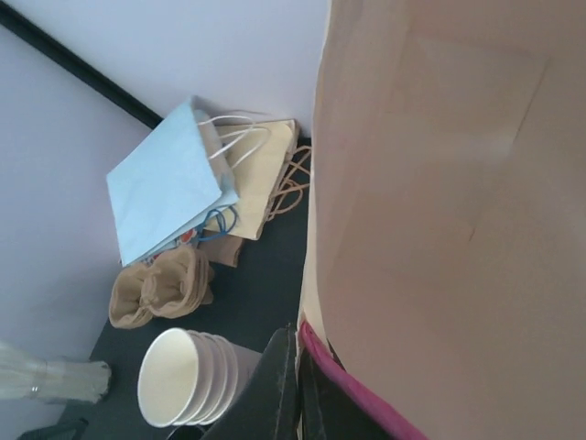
Straight-line distance, the surface at x=102, y=116 to the surface at x=212, y=338: 58.9 centimeters.
Out of the surface at x=71, y=393 and the surface at x=52, y=314, the one further from the camera is the surface at x=52, y=314.
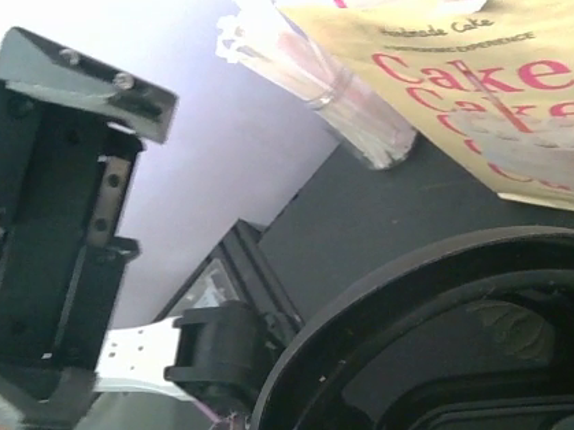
Straight-line distance, the surface at x=403, y=67 to the surface at x=82, y=0: 41.2 centimeters.
Out of the surface at x=96, y=3 and the surface at x=229, y=269, the one further from the camera is the surface at x=229, y=269.
